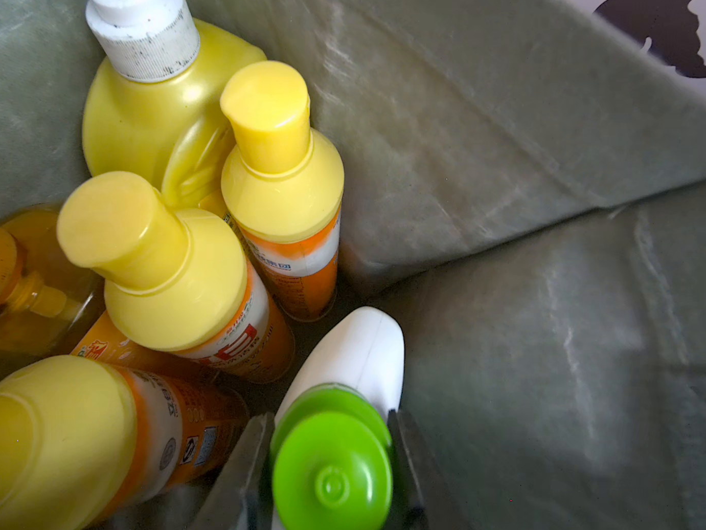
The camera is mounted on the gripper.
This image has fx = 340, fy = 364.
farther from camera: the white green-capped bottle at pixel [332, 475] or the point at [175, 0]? The point at [175, 0].
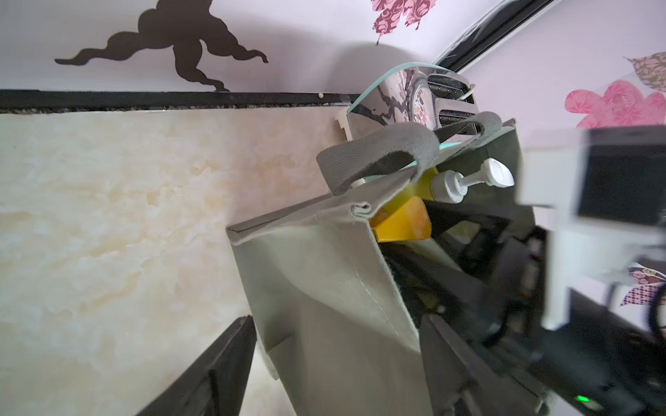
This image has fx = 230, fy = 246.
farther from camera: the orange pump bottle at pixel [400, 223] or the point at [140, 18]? The point at [140, 18].
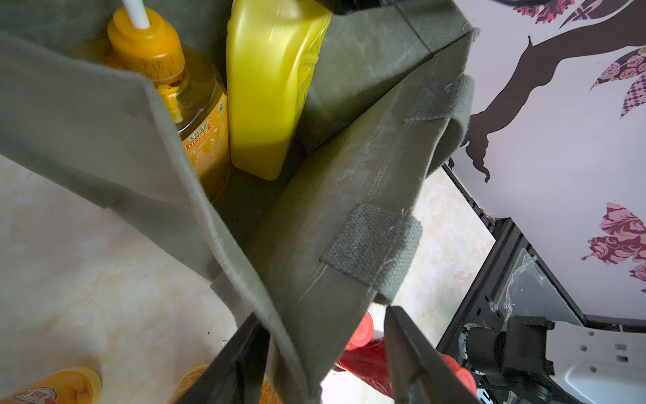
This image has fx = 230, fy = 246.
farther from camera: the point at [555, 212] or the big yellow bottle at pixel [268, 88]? The point at [555, 212].
